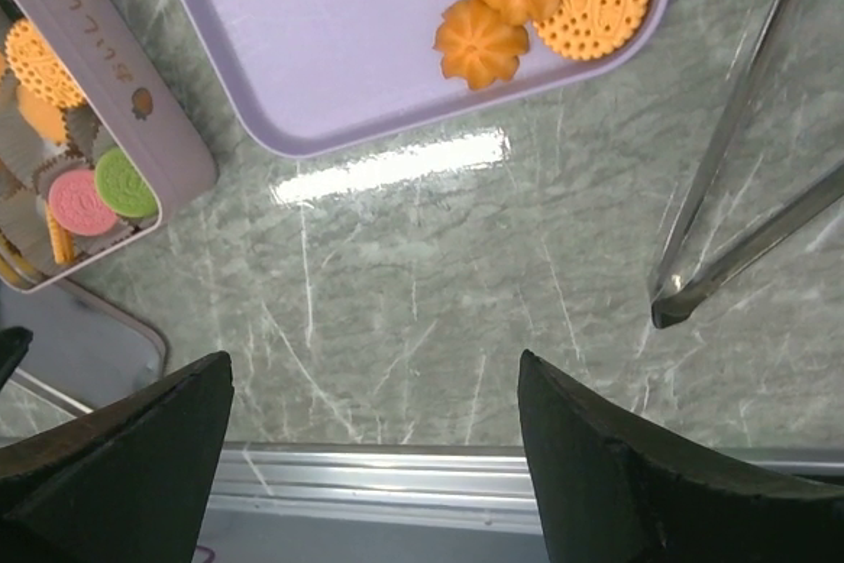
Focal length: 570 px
Q: To drag the round orange cookie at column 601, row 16 away from the pink disc, should I pull it leftward in the picture?
A: no
Q: If this scene were split into depth-ordered layers for compositing, would the layer for the round orange cookie sit above the layer for the pink disc?
A: yes
Q: To drag a cursor across this photo from the round orange cookie to the pink disc, which way would you move the mouse, right or left?
A: left
Q: Would a depth camera at this viewpoint give the round orange cookie a greater depth reading than the pink disc?
A: no
